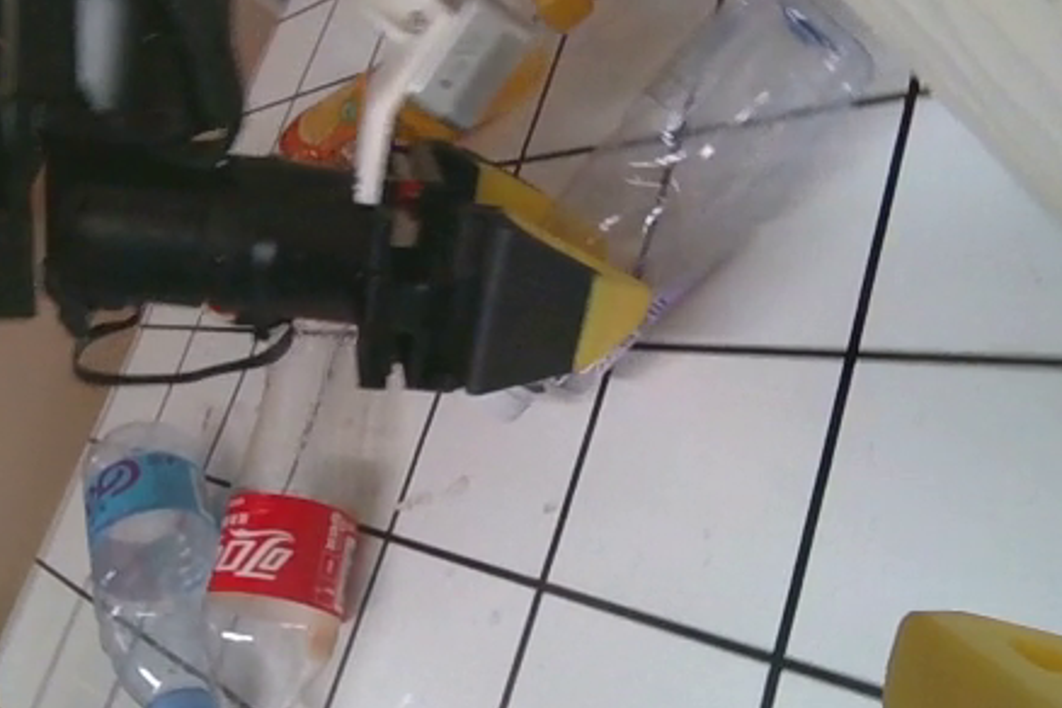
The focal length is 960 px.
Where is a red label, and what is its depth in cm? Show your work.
Location: (287, 546)
Opposite edges: (222, 537), (350, 563)
Span in the image = sqrt((350 - 222)^2 + (563 - 537)^2) = 131 px
Actual span ≈ 5.8 cm
Distance from the camera = focal length * actual span / span in the image = 960 * 5.8 / 131 = 42.5 cm
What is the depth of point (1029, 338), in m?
0.272
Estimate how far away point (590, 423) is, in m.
0.383
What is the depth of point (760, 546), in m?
0.306
